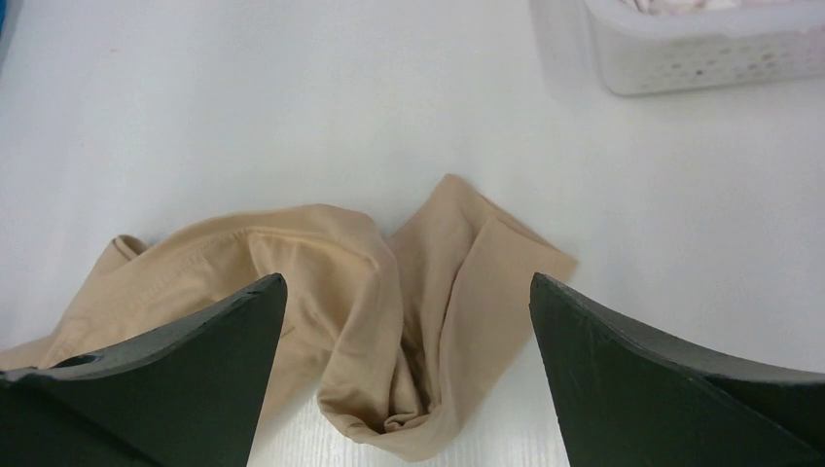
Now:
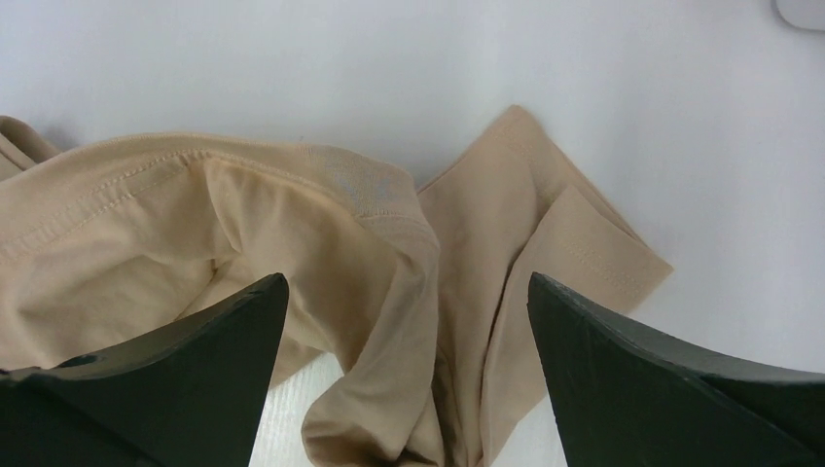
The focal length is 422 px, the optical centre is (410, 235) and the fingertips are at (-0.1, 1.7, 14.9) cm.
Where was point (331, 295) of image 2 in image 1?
[330, 300]
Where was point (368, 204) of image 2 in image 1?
[346, 236]
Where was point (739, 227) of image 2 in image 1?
[623, 226]
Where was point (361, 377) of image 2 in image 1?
[347, 341]
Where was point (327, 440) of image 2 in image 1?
[334, 402]
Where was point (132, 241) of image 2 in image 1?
[205, 287]
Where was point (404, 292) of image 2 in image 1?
[371, 286]
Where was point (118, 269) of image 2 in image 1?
[197, 306]
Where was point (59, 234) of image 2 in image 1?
[162, 289]
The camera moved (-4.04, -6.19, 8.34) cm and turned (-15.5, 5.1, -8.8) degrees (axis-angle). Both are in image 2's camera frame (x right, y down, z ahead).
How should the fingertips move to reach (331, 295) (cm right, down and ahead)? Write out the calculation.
Same point in image 1: (330, 300)
Lens distortion: small
Corrected for the turn = (330, 300) rotated by (15.5, -5.1, 8.8) degrees = (290, 169)
Shift in y = 169 - 295 = -126 px
Pixels from centre = 169 - 235 = -66 px
Depth = (focal length * move down - pixels from centre * move ahead) / shift = (422 * (-6.19) - (-66) * 8.34) / (-126) = (-2612.18 - (-550.44)) / (-126) = -2061.74 / (-126) = 16.4 cm
Right of the camera = (x - centre x) * depth / focal length = (331 - 410) * 16.4 / 422 = -3.1 cm
Down from the camera = (y - centre y) * depth / focal length = (295 - 235) * 16.4 / 422 = 2.3 cm
From the fingertips = (right, down, depth) - fingertips = (-3.1, 2.3, 16.4) - (-0.1, 1.7, 14.9) = (-3.0, 0.6, 1.5) cm
Between the fingers? maybe
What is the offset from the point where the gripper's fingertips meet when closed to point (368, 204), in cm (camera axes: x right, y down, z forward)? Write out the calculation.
Same point in image 1: (346, 236)
Lens distortion: small
Corrected for the turn = (346, 236) rotated by (15.5, -5.1, 8.8) degrees = (313, 105)
Shift in y = 105 - 204 = -99 px
Pixels from centre = 105 - 235 = -130 px
Depth = (focal length * move down - pixels from centre * move ahead) / shift = (422 * (-6.19) - (-130) * 8.34) / (-99) = (-2612.18 - (-1084.2)) / (-99) = -1527.98 / (-99) = 15.4 cm
Right of the camera = (x - centre x) * depth / focal length = (368 - 410) * 15.4 / 422 = -1.5 cm
Down from the camera = (y - centre y) * depth / focal length = (204 - 235) * 15.4 / 422 = -1.1 cm
From the fingertips = (right, down, depth) - fingertips = (-1.5, -1.1, 15.4) - (-0.1, 1.7, 14.9) = (-1.4, -2.8, 0.5) cm
Between the fingers? no
